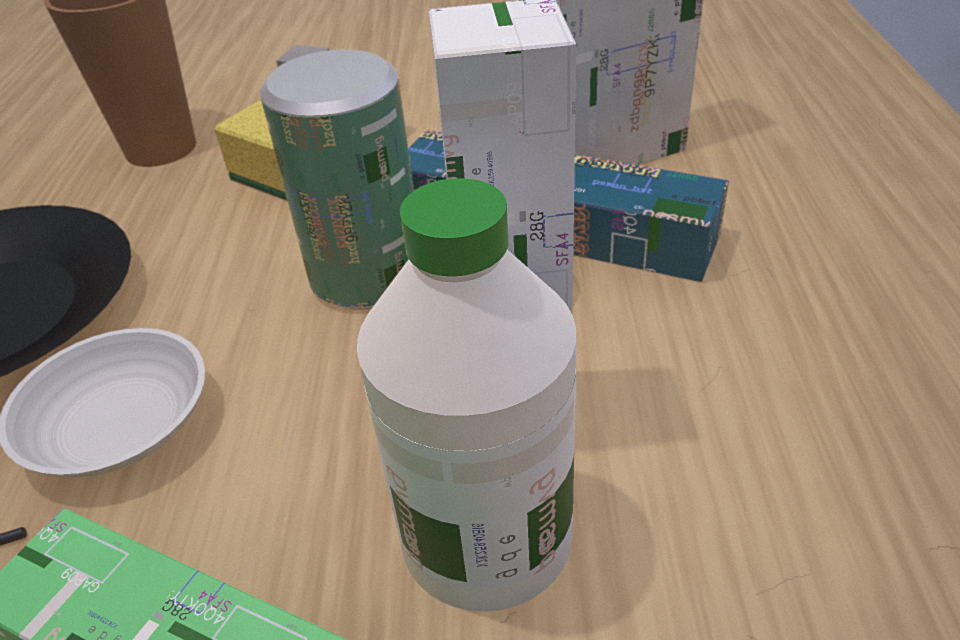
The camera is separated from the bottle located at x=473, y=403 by nine inches.
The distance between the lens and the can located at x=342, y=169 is fifteen inches.
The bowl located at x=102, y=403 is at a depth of sixteen inches.
